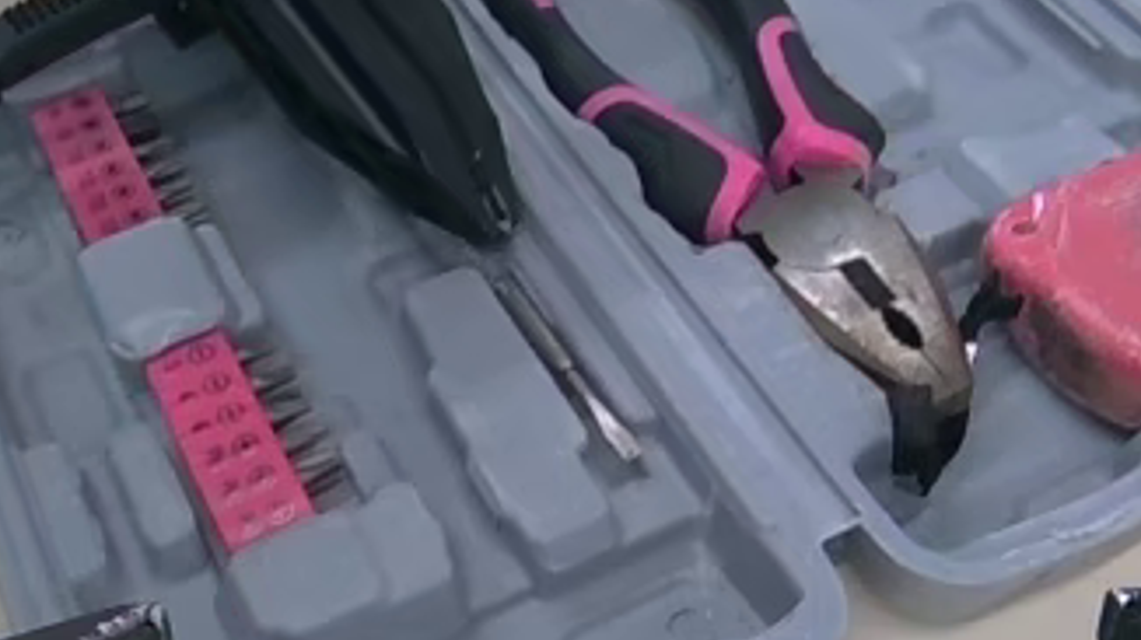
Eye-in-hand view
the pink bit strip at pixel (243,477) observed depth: 9.2 inches
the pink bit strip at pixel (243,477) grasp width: 0.6 inches
